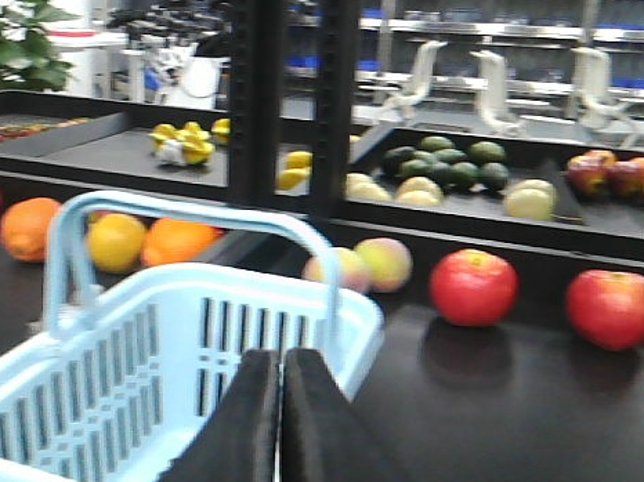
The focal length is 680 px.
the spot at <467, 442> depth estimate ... 61.9 cm
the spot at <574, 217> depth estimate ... 117.8 cm
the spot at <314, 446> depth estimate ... 8.5 cm
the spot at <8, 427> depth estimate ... 39.6 cm
